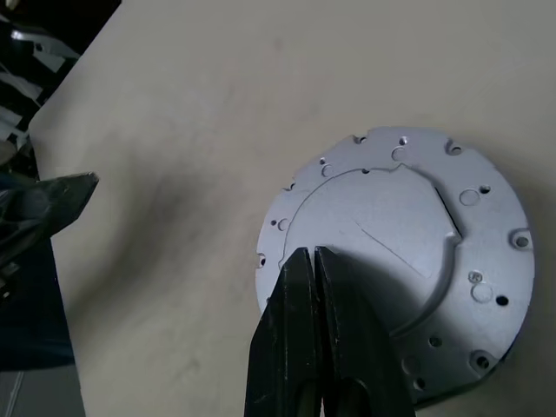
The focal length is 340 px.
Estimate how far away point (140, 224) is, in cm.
24.8
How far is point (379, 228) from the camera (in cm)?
9.6
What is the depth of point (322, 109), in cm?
18.6
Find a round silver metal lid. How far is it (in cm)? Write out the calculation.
Pixel: (423, 216)
Endpoints: (292, 184), (521, 323)
Apparent size = sqrt((521 - 292)^2 + (323 - 184)^2) = 268 px
Physical size: about 7.7 cm
Depth = focal length * physical size / apparent size = 340 * 7.7 / 268 = 9.8 cm
